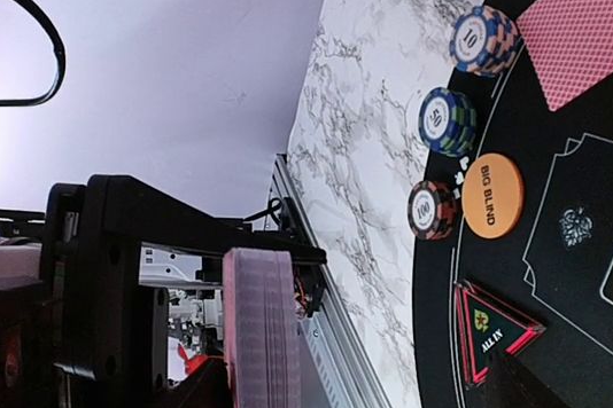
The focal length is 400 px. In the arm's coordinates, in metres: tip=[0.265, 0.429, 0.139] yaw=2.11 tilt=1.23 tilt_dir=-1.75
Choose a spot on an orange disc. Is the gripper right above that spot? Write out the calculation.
Orange disc: at (493, 198)
Going straight down, the gripper lands at: (606, 316)
Gap right in the image ≈ -0.067 m
Gap up in the image ≈ 0.065 m
Image right, in the arm's axes = (cos(yaw), sin(yaw)) = (cos(2.11), sin(2.11)) = (-0.513, 0.858)
Image up, in the arm's axes = (-sin(yaw), cos(yaw)) = (-0.858, -0.513)
Move = gap right × image right + gap up × image up = -0.067 × (-0.513, 0.858) + 0.065 × (-0.858, -0.513) = (-0.021, -0.091) m
Goal = tip + move = (0.265, 0.429) + (-0.021, -0.091) = (0.244, 0.338) m
Distance to move = √((-0.021)² + (-0.091)²) = 0.093 m
Lined up (within 0.02 m)? 0.093 ≥ 0.02, so no
